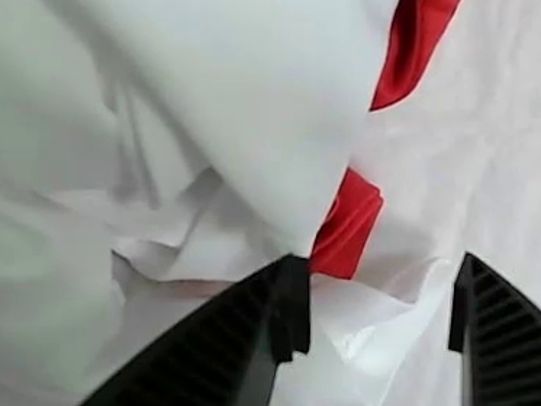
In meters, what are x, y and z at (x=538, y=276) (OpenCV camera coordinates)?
(0.073, 0.020, 0.174)

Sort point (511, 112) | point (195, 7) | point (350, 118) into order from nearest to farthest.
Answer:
1. point (195, 7)
2. point (350, 118)
3. point (511, 112)

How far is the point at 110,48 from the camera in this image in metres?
0.10

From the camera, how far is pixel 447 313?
0.18 m

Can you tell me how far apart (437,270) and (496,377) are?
8.2cm

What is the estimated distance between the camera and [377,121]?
0.16 metres

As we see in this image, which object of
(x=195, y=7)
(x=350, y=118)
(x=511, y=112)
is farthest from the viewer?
(x=511, y=112)

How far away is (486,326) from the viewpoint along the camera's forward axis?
104mm

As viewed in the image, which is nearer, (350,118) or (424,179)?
(350,118)

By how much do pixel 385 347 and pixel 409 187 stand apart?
0.135 feet

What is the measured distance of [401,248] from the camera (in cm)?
17.4

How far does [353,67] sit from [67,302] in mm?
68

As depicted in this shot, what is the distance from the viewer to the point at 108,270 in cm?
13.1

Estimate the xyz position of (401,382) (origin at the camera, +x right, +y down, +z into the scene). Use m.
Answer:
(0.039, 0.053, 0.193)

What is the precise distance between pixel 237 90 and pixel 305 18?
1.6 cm

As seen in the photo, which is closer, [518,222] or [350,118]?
[350,118]

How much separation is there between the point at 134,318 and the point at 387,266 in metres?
0.07

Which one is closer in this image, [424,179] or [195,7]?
[195,7]

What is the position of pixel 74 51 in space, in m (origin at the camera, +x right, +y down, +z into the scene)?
(-0.028, -0.022, 0.098)

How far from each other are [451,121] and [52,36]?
97mm

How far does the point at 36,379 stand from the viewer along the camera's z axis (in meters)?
0.13

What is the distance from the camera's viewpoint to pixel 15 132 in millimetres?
106

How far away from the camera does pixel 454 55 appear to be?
0.15 metres
